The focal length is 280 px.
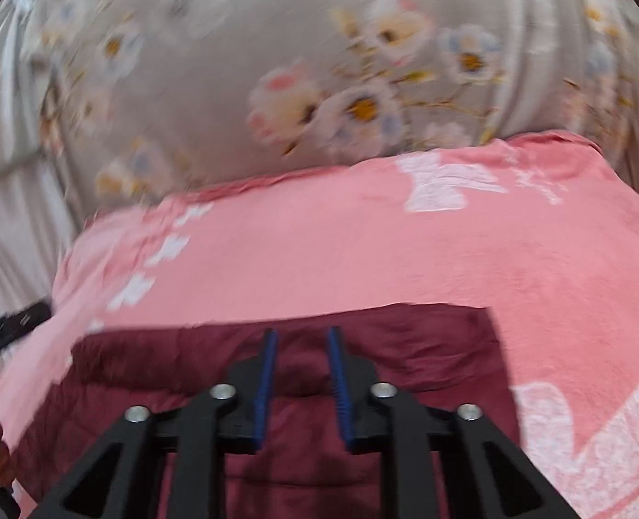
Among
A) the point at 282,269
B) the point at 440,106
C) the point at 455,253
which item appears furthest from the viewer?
the point at 440,106

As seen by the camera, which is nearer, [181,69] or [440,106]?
[181,69]

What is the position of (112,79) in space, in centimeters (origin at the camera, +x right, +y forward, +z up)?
(-50.7, 46.1, 46.1)

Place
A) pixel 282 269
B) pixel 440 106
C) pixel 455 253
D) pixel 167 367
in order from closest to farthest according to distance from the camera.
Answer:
pixel 167 367, pixel 455 253, pixel 282 269, pixel 440 106

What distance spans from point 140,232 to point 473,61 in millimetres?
911

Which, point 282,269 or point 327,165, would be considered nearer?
point 282,269

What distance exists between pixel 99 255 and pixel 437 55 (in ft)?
3.030

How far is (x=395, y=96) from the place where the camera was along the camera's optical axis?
54.6 cm

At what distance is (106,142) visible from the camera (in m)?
0.579

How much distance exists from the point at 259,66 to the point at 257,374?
0.588m

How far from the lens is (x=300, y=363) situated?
19.6 cm

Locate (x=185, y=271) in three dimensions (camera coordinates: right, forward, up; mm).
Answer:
(-246, 483, -21)

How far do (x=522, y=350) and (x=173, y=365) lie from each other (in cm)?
30.8

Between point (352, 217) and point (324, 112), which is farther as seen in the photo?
point (324, 112)

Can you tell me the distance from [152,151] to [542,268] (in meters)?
0.842

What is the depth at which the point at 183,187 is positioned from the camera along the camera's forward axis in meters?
0.709

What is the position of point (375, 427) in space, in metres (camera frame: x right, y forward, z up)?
(0.016, 0.066, -0.045)

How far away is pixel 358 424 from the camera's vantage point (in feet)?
0.220

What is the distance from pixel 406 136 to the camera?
62.2 centimetres

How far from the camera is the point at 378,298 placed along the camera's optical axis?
1.015 ft

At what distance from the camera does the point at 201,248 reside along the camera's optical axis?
21.30 inches

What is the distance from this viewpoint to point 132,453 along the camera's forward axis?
0.045 metres

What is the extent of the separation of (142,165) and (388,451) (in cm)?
83.4
